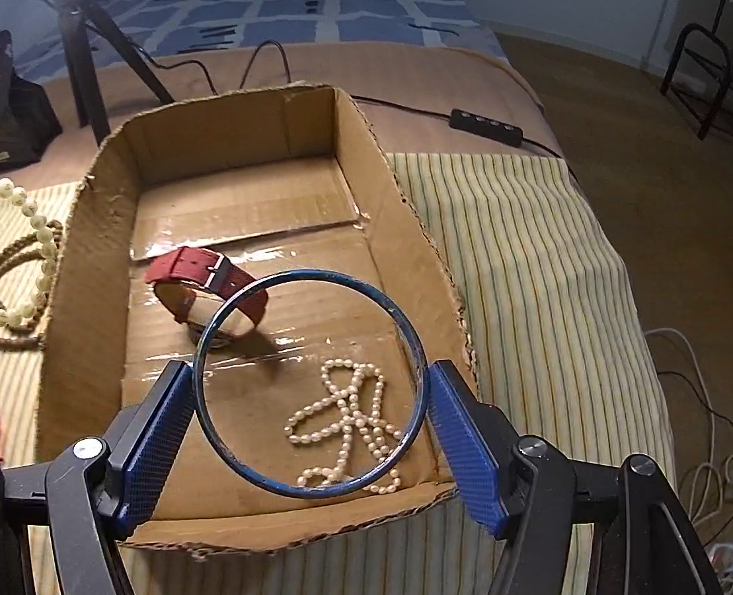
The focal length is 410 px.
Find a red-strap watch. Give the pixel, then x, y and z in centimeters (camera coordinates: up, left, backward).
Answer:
(213, 277), at (0.8, 6.6, -16.8)

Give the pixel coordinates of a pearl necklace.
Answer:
(352, 422)

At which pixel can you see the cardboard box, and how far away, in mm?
[88,231], 190 mm

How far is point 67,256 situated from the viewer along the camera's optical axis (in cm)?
16.7

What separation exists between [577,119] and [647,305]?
25.36 inches

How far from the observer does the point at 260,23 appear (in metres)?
0.514

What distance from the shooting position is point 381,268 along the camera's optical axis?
234 mm

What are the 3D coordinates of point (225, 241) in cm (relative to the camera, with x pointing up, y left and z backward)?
(3.5, 8.9, -24.3)

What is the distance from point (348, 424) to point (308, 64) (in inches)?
15.41

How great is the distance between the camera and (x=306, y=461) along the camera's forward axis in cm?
17.7

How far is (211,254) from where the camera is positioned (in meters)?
0.173

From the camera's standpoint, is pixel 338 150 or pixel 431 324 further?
pixel 338 150

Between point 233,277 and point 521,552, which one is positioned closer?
point 521,552

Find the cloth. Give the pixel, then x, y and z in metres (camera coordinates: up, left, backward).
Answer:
(504, 231), at (0.043, -0.096, -0.265)

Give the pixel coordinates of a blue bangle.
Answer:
(412, 330)

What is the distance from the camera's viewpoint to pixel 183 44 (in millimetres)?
475

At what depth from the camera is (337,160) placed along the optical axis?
0.953ft

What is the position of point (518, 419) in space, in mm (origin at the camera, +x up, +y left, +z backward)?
(-66, -83, -202)

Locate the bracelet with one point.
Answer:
(15, 244)

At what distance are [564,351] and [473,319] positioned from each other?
0.061 meters

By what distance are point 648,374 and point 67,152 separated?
1.772 feet

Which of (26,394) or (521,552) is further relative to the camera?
(26,394)

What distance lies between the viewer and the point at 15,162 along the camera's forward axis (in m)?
0.292
